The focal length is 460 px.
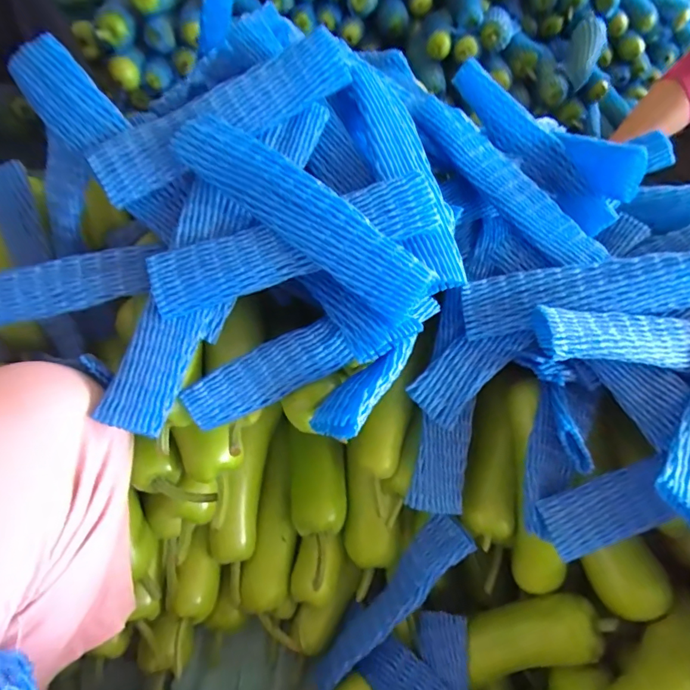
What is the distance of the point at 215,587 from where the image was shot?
0.53m

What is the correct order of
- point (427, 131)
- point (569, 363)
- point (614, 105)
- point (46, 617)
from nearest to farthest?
point (46, 617) < point (569, 363) < point (427, 131) < point (614, 105)

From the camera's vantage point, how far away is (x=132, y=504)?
0.47 m

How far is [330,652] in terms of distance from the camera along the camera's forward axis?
1.704ft

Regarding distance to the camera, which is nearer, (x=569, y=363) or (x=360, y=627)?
(x=569, y=363)

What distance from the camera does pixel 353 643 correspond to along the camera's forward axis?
0.50 m

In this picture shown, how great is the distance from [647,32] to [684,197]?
1.12 metres

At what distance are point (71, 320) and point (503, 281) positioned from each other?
1.513ft

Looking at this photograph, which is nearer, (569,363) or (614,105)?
(569,363)

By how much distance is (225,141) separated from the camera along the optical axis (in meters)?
0.37

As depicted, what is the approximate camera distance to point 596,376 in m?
0.42

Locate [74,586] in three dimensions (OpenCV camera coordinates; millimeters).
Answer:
(-214, 191, 360)

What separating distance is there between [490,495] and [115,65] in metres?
1.01

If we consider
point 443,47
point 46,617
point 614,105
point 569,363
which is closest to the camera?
point 46,617

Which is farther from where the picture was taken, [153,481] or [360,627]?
[360,627]

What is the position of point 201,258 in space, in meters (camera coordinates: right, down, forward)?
(-0.118, -0.071, 0.374)

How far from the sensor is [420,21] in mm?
1209

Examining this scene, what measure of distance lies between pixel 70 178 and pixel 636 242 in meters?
0.59

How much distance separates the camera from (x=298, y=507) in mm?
511

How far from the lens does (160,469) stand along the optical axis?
1.385 feet

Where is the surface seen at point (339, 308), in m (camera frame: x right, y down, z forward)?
(-0.004, -0.030, 0.381)

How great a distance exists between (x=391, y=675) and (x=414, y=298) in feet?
1.34

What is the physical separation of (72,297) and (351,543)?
14.87 inches
